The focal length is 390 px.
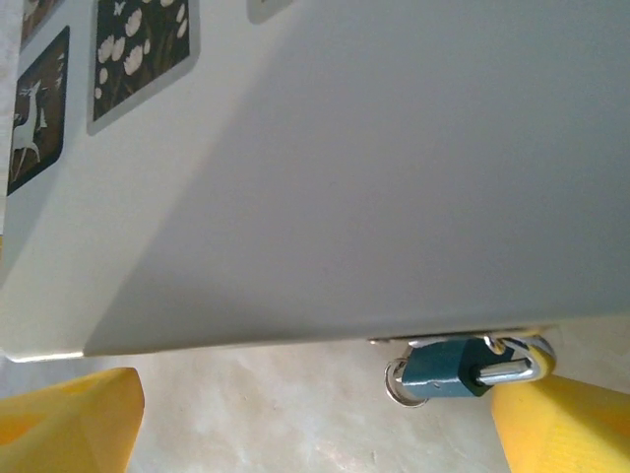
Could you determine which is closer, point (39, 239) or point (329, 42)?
point (329, 42)

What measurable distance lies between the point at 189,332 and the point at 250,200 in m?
0.023

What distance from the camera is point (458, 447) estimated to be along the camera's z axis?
0.368 ft

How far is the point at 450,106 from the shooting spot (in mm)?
41

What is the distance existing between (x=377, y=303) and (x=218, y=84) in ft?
0.144

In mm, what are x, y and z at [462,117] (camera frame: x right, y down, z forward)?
(15, -13, 40)

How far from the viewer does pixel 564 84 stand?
35mm

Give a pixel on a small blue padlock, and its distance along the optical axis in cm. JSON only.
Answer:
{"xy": [443, 367], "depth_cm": 7.0}

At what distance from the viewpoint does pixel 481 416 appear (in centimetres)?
11.0

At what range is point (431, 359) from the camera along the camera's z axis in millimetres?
72

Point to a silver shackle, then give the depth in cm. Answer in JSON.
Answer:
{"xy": [507, 372], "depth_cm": 6.7}

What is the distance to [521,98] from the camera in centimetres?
3.7

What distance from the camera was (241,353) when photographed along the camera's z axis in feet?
0.538

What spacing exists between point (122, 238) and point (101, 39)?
0.162 feet

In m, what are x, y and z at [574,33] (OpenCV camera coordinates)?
(0.024, -0.019, 0.035)

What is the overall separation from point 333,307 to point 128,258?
4.5 centimetres

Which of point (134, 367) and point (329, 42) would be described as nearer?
point (329, 42)

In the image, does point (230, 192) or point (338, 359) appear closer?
point (230, 192)

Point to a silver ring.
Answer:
(396, 381)

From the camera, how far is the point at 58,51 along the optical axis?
102 mm
